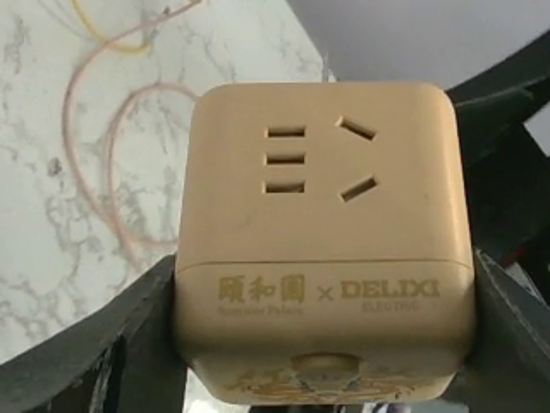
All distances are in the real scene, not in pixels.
Q: distance between the spot at pixel (165, 245) and the spot at pixel (473, 262)? A rough figure will do.
Answer: Roughly 38cm
Q: distance between the spot at pixel (513, 379) and the spot at pixel (158, 43)? A rough figure will do.
Answer: Roughly 48cm
Q: distance between the spot at pixel (85, 391) and the spot at pixel (255, 308)? A rough figure will do.
Answer: Roughly 4cm
What distance separates the spot at pixel (255, 308) from the camera? A rough figure will do.
Answer: Roughly 12cm
Which would the camera see as farther away: the spot at pixel (158, 43) or the spot at pixel (85, 391)?
Answer: The spot at pixel (158, 43)
How far away from the viewer does the spot at pixel (538, 393) sit? A rough figure will do.
Answer: Roughly 8cm
